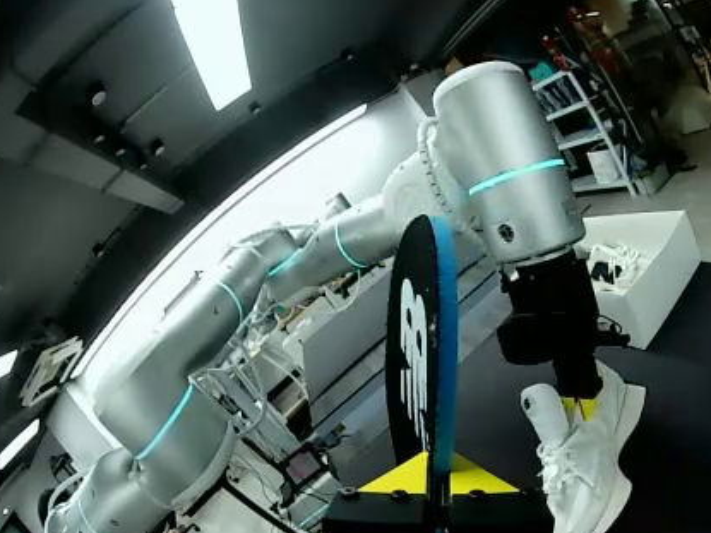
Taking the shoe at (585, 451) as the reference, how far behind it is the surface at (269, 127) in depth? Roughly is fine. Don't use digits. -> fourteen feet
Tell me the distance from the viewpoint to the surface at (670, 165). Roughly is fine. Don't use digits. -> eight feet
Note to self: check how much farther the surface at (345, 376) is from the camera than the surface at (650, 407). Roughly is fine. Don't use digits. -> four feet
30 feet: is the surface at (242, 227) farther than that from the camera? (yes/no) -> no
